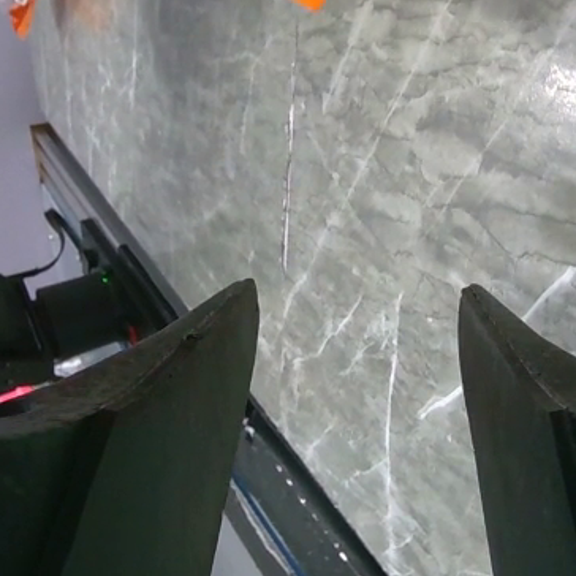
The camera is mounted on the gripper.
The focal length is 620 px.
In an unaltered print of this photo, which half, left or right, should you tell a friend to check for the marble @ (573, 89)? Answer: right
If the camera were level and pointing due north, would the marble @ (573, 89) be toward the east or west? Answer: east
